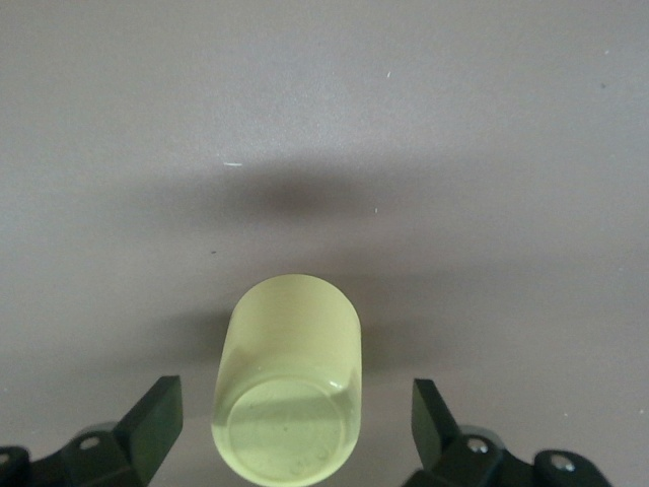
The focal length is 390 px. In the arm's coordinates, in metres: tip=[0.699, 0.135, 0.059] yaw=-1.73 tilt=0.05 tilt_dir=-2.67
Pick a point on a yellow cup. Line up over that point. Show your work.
Yellow cup: pixel (294, 375)
Where the gripper would land: (301, 387)
Gap right in the image ≈ -0.001 m
Gap up in the image ≈ 0.017 m
Image right, in the arm's axes = (cos(yaw), sin(yaw)) = (cos(-1.73), sin(-1.73)) = (-0.159, -0.987)
Image up, in the arm's axes = (-sin(yaw), cos(yaw)) = (0.987, -0.159)
Move = gap right * image right + gap up * image up = -0.001 * (-0.159, -0.987) + 0.017 * (0.987, -0.159) = (0.017, -0.002) m
New position = tip + move = (0.699, 0.135) + (0.017, -0.002) = (0.716, 0.133) m
Distance to move = sqrt(0.017^2 + (-0.002)^2) = 0.017 m
Lined up before the move (within 0.02 m)? 0.017 < 0.02, so yes
